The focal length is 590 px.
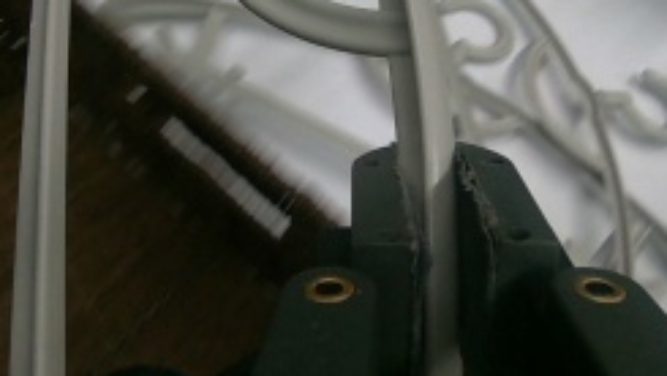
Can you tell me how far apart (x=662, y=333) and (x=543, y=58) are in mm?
412

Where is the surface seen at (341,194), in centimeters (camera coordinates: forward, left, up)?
(35.9, -0.5, -0.4)

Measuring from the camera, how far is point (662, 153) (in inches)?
15.98

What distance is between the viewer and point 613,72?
43.8cm

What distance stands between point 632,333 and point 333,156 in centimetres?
31.4

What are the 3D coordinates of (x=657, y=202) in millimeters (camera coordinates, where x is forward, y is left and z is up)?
(386, -220, -10)

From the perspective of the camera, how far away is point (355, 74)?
40.6 centimetres

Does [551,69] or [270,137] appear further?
[551,69]

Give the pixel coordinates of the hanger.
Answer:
(417,104)

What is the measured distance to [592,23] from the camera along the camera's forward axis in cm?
46.2

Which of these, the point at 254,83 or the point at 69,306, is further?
the point at 254,83

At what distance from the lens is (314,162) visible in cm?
36.9

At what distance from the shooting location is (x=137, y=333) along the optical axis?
0.992 feet

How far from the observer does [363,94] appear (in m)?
0.399

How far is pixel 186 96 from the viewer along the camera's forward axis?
235 mm

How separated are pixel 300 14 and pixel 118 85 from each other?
17.8cm

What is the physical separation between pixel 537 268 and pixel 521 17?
426 mm

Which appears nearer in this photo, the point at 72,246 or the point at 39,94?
the point at 39,94
